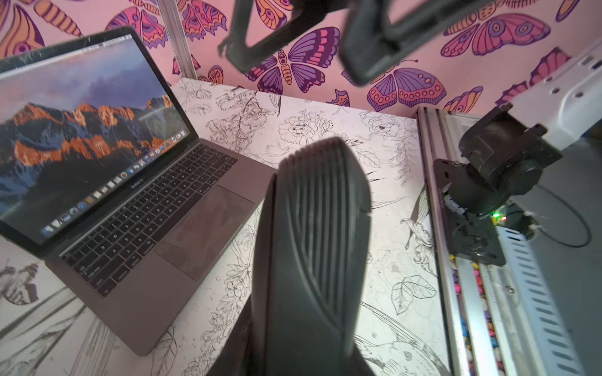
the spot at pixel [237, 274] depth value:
29 cm
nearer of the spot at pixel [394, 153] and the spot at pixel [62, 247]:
The spot at pixel [62, 247]
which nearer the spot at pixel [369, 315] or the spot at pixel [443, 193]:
The spot at pixel [369, 315]
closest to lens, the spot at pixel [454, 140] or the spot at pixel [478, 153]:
The spot at pixel [478, 153]
